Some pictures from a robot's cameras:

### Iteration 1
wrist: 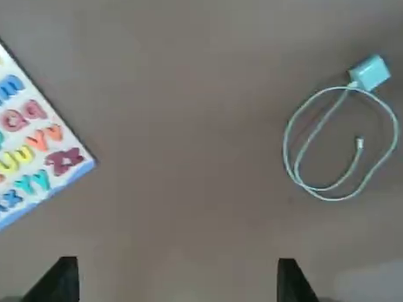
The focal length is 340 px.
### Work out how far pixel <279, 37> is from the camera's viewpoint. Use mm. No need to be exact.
517 millimeters

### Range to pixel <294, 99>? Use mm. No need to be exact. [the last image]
547 millimeters


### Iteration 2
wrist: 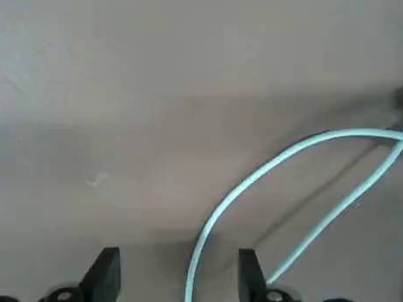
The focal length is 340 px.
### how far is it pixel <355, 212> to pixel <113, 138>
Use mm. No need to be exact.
136 millimeters


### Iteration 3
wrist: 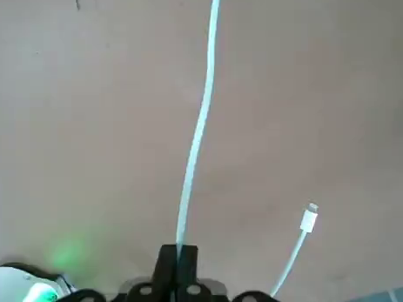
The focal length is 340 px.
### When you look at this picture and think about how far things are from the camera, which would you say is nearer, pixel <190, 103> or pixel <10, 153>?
Pixel <190, 103>

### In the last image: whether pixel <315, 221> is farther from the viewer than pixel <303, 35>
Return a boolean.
True

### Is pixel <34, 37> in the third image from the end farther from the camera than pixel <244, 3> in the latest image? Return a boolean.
True

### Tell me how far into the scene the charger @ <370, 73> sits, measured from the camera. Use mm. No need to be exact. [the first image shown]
518 millimeters

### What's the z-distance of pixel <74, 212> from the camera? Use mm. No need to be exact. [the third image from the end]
566 millimeters

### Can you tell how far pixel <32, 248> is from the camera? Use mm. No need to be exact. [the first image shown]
578 millimeters

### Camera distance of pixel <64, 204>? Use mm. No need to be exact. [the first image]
560 millimeters

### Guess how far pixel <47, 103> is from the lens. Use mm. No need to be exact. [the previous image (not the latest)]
168 millimeters

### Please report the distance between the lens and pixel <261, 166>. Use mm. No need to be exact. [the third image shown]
416 millimeters

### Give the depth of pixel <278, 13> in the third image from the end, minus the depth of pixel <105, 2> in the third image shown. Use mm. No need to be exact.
132 millimeters

